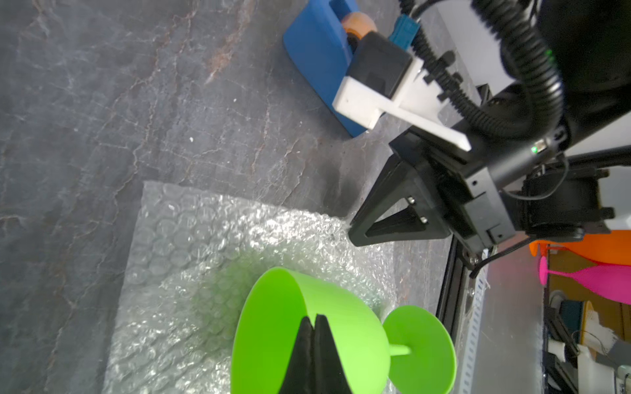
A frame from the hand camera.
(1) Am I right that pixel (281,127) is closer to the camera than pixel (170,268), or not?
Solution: No.
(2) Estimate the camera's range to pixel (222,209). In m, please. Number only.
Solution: 0.161
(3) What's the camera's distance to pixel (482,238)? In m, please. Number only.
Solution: 0.154
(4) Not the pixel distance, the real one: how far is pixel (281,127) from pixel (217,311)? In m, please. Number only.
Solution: 0.144
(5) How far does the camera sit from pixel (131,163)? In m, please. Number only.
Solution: 0.135
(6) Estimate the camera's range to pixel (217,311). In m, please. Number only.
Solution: 0.153
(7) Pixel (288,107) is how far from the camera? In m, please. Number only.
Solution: 0.201
